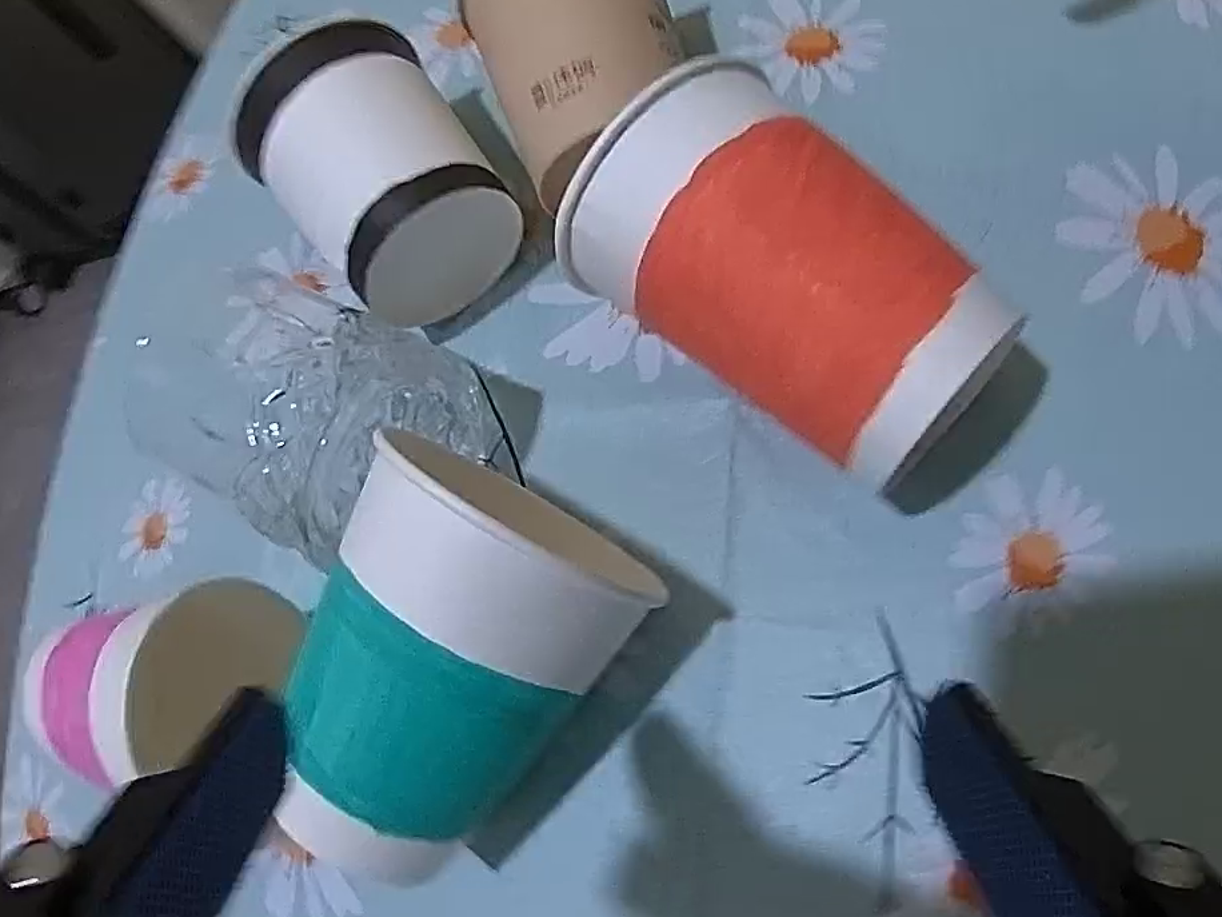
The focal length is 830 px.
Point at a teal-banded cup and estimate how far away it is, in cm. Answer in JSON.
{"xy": [468, 617], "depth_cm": 15.4}
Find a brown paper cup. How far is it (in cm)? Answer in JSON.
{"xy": [564, 15], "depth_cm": 20.8}
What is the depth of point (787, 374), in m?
0.166
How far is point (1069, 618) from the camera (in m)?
0.174
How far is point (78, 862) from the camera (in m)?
0.067
